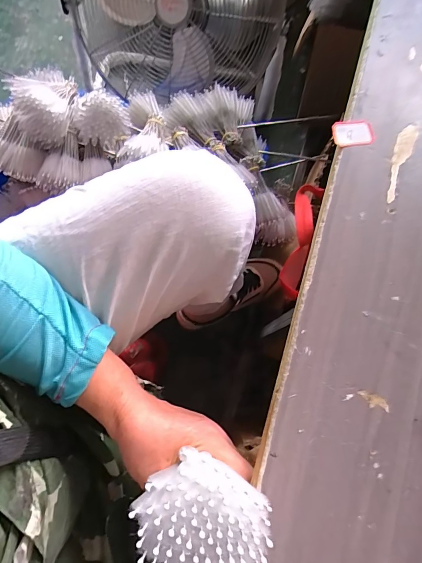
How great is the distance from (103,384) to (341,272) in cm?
20.6

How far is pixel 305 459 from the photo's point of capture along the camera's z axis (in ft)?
0.805

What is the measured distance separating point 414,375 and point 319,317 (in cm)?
8.1

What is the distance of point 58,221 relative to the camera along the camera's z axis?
0.283 metres

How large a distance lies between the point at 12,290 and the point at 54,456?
0.145m

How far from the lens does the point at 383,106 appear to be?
313 millimetres

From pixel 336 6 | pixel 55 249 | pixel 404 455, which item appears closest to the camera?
pixel 404 455

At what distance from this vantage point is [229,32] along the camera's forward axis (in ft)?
2.712

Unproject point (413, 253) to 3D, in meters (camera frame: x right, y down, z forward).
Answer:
(0.165, -0.023, 0.284)

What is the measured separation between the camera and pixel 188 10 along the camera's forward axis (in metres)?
0.757

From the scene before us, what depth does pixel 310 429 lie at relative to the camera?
25.1 cm

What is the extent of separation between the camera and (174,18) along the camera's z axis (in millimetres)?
766

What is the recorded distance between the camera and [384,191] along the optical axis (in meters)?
0.294

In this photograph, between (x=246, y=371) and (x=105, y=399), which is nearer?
(x=105, y=399)

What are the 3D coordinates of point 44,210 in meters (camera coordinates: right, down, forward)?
(-0.143, -0.061, 0.300)

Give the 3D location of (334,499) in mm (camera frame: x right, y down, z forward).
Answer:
(86, 151, 241)

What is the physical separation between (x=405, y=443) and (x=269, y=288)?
43.2cm

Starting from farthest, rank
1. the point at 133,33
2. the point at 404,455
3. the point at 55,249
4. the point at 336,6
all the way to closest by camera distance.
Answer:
the point at 133,33 → the point at 336,6 → the point at 55,249 → the point at 404,455

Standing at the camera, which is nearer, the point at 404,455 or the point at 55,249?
the point at 404,455

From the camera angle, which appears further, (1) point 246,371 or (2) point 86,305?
(1) point 246,371

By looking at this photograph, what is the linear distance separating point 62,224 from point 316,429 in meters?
0.251

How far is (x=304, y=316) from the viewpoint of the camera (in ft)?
0.884

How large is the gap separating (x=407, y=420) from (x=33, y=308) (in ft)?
0.945
